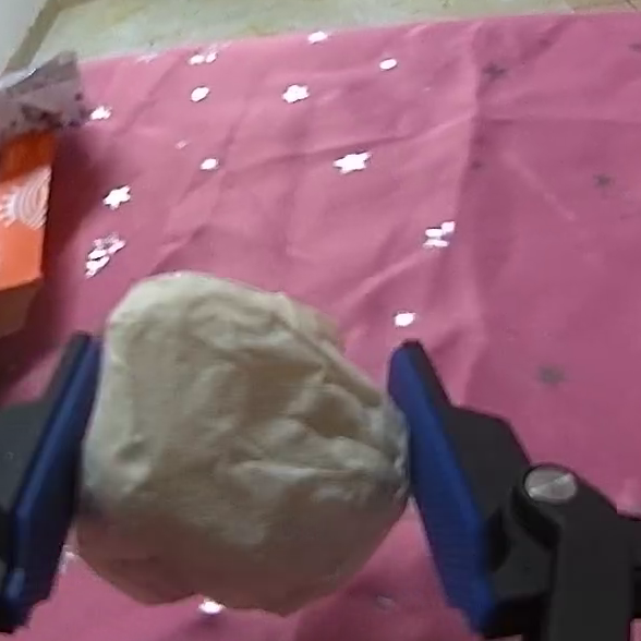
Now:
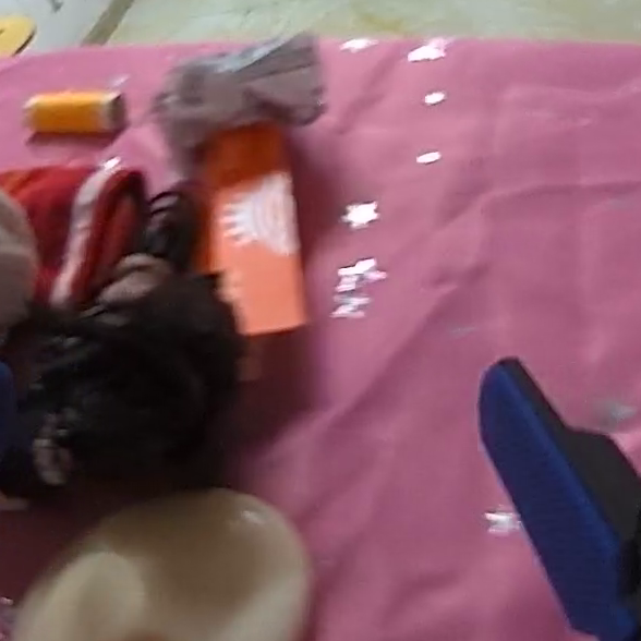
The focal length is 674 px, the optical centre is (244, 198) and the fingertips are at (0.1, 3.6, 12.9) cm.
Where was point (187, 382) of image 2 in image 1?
out of view
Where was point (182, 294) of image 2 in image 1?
out of view
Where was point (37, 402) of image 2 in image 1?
out of view
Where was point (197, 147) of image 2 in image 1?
out of view
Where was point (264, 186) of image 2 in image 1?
[32, 179]
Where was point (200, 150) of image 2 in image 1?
out of view
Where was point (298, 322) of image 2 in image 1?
[33, 279]
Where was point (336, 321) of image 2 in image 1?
[83, 282]
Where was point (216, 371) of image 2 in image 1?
out of view
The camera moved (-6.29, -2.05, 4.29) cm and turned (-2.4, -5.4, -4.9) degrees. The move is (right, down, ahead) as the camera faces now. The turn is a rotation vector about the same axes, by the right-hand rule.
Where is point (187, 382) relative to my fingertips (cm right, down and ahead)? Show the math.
Match in image 1: out of view, so can't triangulate
Depth ≈ 14.9 cm
Right of the camera = (x - centre x) · depth / focal length = (187 - 244) · 14.9 / 674 = -1.3 cm
Down from the camera = (y - centre y) · depth / focal length = (382 - 198) · 14.9 / 674 = 4.1 cm
Offset = (right, down, depth) - fingertips = (-1.3, 4.1, 14.9) - (0.1, 3.6, 12.9) = (-1.4, 0.5, 2.0) cm
Between the fingers? no
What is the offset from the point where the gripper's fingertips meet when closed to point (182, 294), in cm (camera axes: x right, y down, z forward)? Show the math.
Match in image 1: out of view, so can't triangulate
Depth ≈ 15.2 cm
Right of the camera = (x - centre x) · depth / focal length = (182 - 244) · 15.2 / 674 = -1.4 cm
Down from the camera = (y - centre y) · depth / focal length = (294 - 198) · 15.2 / 674 = 2.2 cm
Offset = (right, down, depth) - fingertips = (-1.4, 2.2, 15.2) - (0.1, 3.6, 12.9) = (-1.5, -1.4, 2.3) cm
Between the fingers? no
